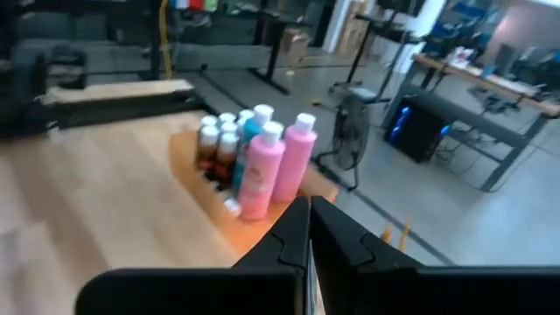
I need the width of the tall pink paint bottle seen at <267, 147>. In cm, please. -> 4.5 cm.
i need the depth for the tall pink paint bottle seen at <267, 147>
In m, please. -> 0.390 m.
